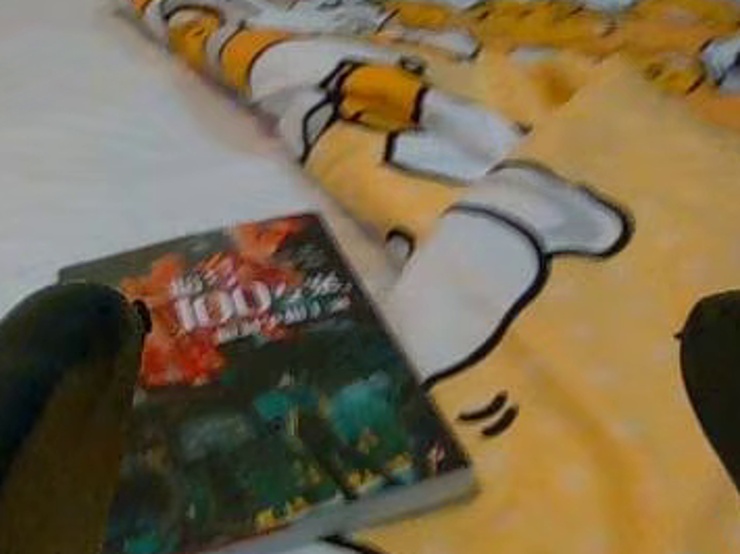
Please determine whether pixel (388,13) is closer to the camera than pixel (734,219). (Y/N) N
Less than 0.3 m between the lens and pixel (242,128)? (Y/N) N
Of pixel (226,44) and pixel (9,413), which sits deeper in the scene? pixel (226,44)
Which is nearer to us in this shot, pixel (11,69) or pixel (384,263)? pixel (384,263)
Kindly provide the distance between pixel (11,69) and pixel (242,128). 0.240 m
